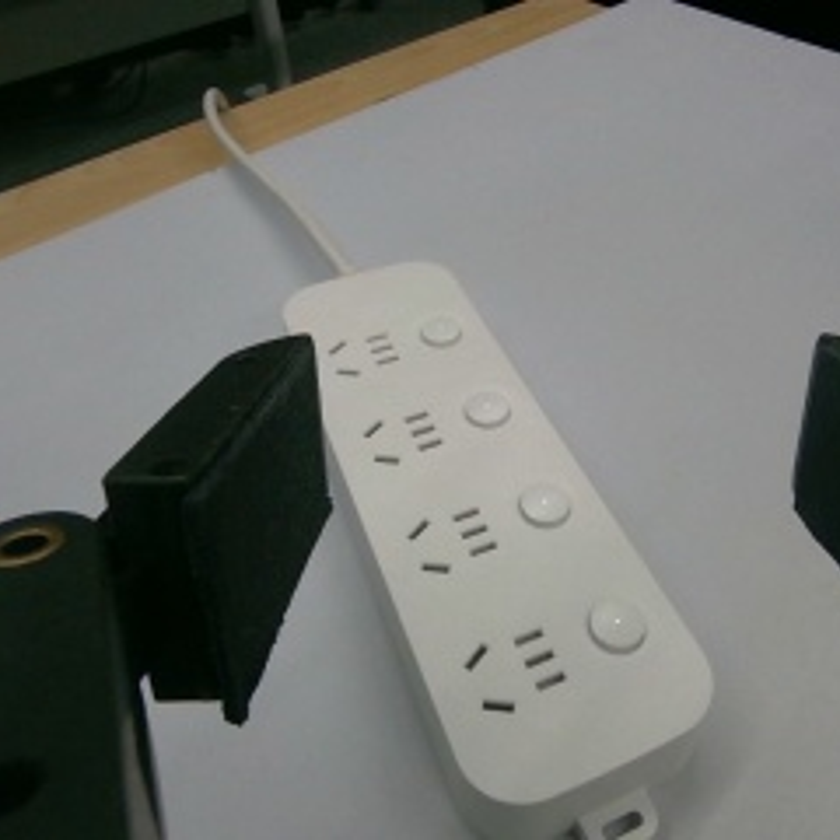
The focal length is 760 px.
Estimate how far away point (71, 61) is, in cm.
143.8
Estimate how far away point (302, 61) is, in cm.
201.2
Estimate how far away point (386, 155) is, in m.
0.42
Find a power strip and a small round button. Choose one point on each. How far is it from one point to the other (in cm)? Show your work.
Power strip: pixel (554, 659), depth ~ 19.3 cm
Small round button: pixel (617, 621), depth ~ 19.8 cm
Gap in the image plane ~ 1.9 cm
Depth gap = 19.8 - 19.3 = 0.5 cm
Distance = sqrt(gap in the image plane**2 + depth gap**2) = sqrt(1.9**2 + 0.5**2) = 2.0 cm
